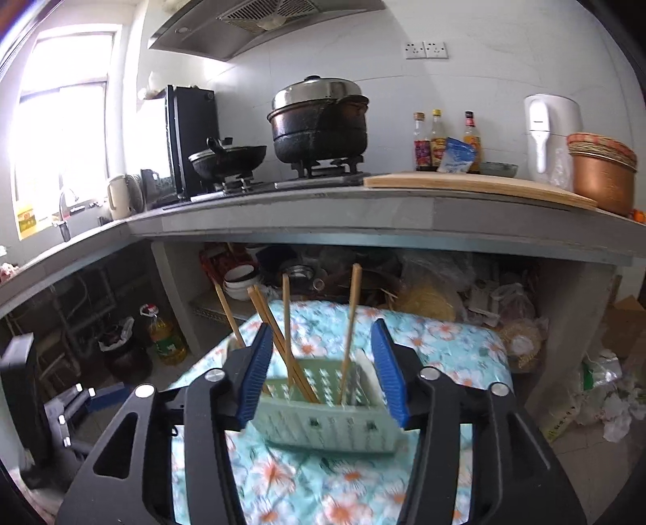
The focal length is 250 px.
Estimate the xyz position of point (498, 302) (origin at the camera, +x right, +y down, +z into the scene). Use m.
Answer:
(0.534, 0.107, 0.598)

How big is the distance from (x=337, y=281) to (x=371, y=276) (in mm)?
117

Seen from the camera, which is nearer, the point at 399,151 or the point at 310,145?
the point at 310,145

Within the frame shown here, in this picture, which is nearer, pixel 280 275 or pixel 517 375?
pixel 517 375

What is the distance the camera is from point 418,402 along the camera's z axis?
68 millimetres

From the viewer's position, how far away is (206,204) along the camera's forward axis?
0.598 m

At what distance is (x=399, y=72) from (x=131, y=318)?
1686 mm

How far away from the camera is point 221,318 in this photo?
0.918m

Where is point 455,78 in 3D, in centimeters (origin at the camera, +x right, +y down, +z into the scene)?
(51.1, -71.3, 63.1)

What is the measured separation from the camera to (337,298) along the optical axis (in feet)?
2.301

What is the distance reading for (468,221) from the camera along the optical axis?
0.359 meters

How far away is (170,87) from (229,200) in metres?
0.901

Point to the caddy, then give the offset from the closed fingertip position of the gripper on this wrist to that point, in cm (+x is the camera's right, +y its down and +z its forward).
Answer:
[327,416], offset (0.6, 10.9, 8.2)

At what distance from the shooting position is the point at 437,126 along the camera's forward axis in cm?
70.9

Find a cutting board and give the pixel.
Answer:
(476, 187)

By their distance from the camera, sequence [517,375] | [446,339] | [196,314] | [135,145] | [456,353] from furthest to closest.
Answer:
1. [135,145]
2. [196,314]
3. [517,375]
4. [446,339]
5. [456,353]

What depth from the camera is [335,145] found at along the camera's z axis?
57.4cm

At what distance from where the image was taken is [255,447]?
27.6 cm

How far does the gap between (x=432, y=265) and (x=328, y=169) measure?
40.1 centimetres
